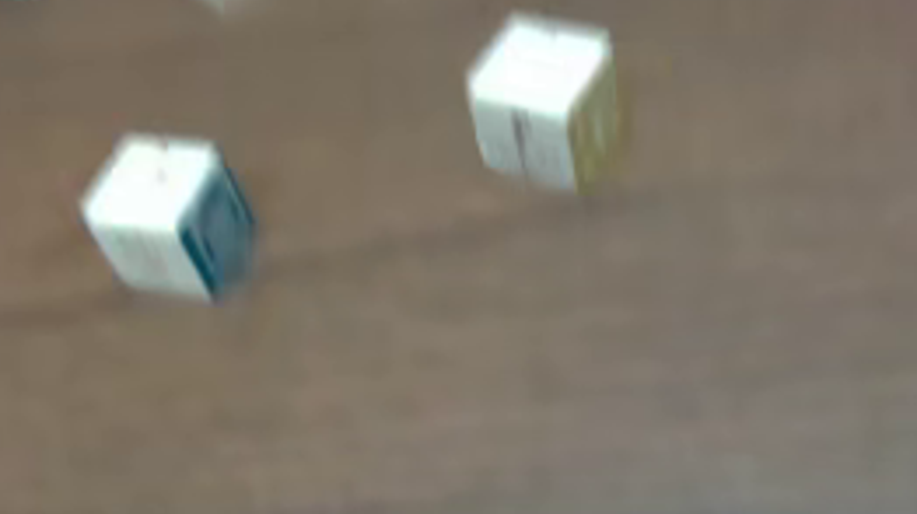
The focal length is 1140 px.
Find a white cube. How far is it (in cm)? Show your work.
Location: (162, 208)
Opposite edges: (85, 216), (250, 216)
Span in pixels = 250 − 85 = 165 px
True span ≈ 4.5 cm
Distance = focal length × true span / span in pixels = 1140 × 4.5 / 165 = 31.1 cm
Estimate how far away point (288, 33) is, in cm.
38.9
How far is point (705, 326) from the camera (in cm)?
27.9
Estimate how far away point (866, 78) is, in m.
0.316
